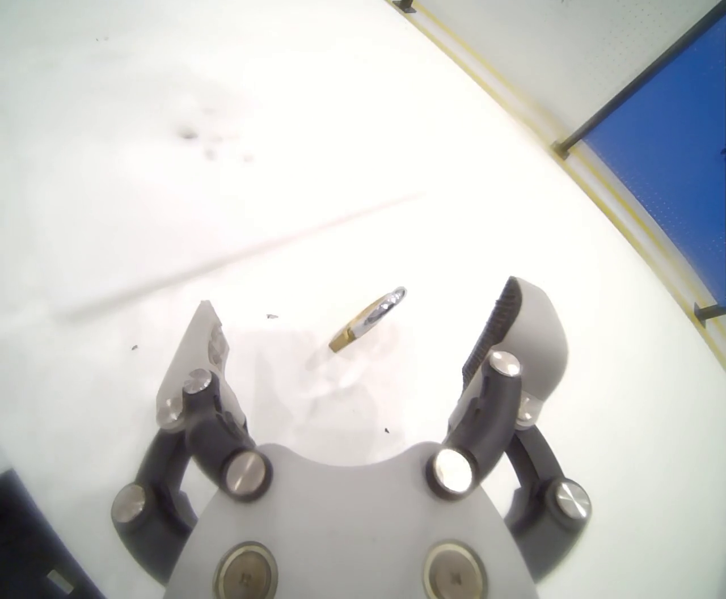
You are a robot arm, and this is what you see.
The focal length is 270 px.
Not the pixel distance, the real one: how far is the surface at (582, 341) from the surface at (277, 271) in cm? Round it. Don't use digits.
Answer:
thirty centimetres
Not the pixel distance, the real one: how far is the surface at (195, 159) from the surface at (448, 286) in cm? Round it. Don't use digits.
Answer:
twenty-three centimetres
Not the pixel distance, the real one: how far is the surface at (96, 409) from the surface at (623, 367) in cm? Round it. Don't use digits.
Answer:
forty-five centimetres
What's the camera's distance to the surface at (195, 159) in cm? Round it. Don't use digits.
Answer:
twenty centimetres
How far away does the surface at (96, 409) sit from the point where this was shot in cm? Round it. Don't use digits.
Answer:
thirteen centimetres
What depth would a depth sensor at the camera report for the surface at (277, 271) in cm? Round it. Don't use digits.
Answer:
nineteen centimetres
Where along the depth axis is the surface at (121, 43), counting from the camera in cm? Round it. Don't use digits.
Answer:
twenty-two centimetres
